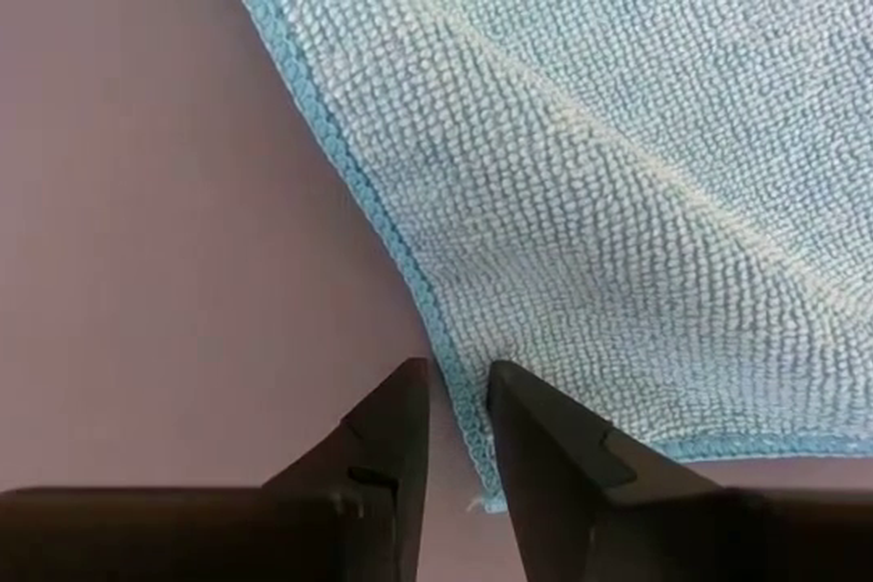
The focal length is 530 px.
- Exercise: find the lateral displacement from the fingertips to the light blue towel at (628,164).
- Roughly 2.9 cm right.
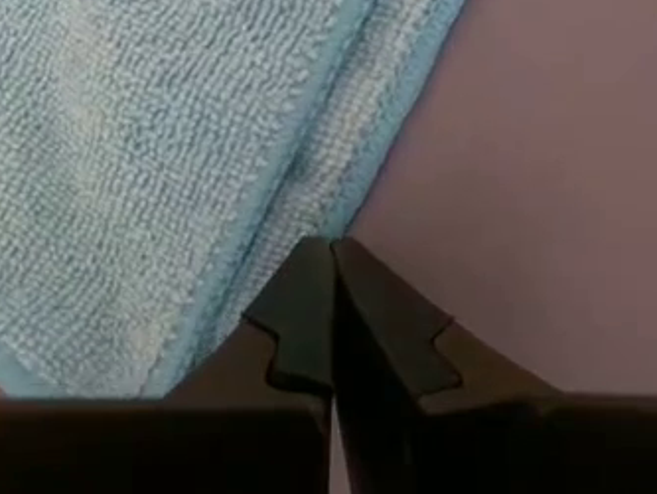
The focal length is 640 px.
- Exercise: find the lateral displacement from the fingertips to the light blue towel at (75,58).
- Roughly 4.8 cm left.
